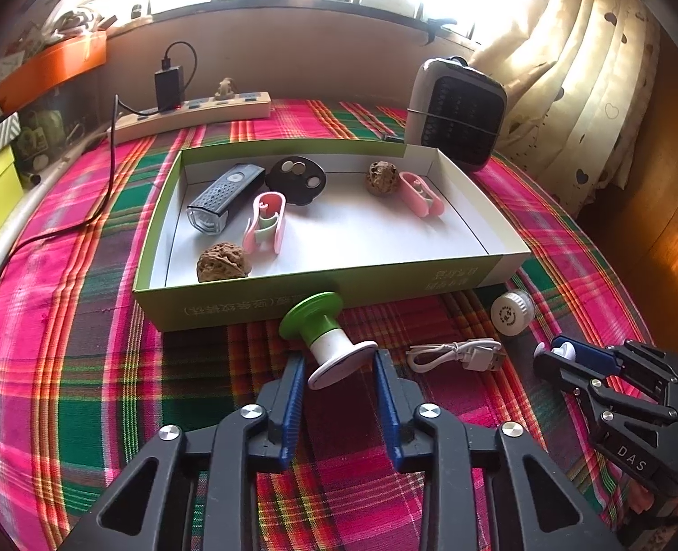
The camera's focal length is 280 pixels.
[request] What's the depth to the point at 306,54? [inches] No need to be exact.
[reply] approximately 16in
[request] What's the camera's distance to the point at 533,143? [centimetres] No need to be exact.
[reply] approximately 56cm
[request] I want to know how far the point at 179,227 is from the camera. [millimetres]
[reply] approximately 171mm
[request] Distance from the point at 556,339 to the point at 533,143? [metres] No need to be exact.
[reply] approximately 0.70m
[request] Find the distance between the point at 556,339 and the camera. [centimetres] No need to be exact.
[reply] approximately 15cm
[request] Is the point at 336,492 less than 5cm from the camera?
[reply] no
